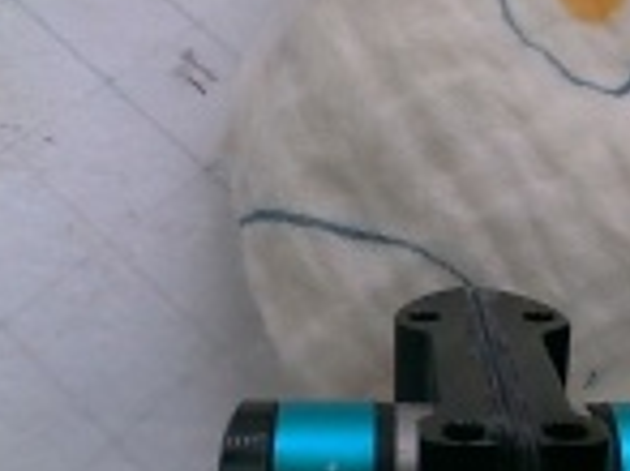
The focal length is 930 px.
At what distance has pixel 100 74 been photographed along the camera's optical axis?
0.158 meters

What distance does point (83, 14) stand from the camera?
164 millimetres

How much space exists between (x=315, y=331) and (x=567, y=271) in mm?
31

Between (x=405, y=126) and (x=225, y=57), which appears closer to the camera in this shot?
(x=405, y=126)

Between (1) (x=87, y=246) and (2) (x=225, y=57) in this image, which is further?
(2) (x=225, y=57)

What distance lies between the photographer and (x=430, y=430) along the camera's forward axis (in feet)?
0.249

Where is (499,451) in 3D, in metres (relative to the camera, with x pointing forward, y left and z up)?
(0.074, -0.015, -0.018)

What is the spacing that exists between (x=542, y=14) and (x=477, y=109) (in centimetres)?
1.5

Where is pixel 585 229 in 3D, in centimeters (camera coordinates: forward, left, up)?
(10.9, -3.2, 0.1)

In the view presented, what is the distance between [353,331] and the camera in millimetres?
113

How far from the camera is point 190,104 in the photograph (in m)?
0.157

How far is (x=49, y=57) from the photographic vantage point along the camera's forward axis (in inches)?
6.25

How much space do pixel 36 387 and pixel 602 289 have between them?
0.250 feet

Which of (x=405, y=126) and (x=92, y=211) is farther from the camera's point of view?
(x=92, y=211)

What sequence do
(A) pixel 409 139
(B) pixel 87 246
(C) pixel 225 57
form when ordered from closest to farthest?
(A) pixel 409 139
(B) pixel 87 246
(C) pixel 225 57

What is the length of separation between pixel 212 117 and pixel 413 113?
53mm

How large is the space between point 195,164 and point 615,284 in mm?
70

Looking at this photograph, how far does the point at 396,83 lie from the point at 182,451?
0.057 m

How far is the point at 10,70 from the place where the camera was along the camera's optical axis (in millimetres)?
156

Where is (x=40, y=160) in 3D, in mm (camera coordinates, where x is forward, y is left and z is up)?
(148, 42, 11)

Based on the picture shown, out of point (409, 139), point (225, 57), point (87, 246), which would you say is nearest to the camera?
point (409, 139)

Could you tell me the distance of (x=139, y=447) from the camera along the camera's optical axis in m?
0.126

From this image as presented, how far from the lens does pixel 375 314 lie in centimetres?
11.2
